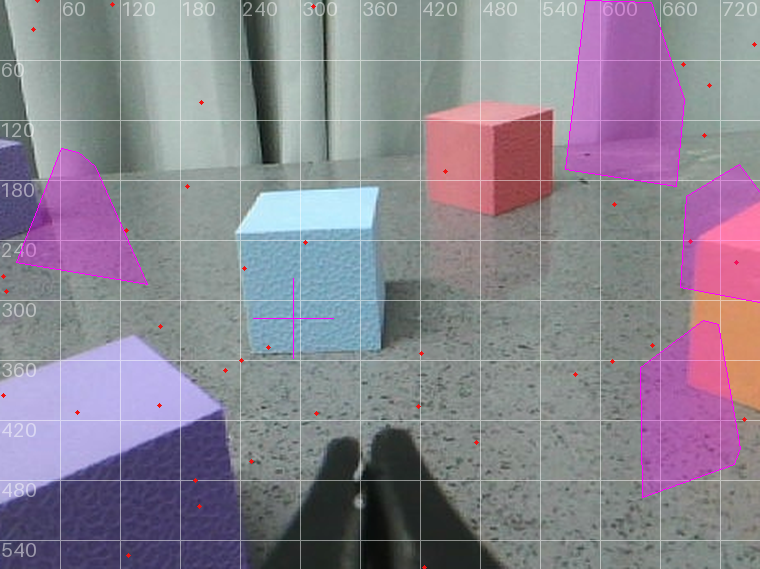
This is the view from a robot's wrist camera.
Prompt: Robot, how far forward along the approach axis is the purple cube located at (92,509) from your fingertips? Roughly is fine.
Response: 7 centimetres

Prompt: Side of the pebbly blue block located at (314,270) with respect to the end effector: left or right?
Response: left

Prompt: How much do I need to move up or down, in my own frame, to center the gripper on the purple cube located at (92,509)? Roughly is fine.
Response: 5 centimetres down

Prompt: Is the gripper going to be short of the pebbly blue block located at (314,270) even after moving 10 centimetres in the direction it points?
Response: yes

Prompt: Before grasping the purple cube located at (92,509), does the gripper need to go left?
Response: yes

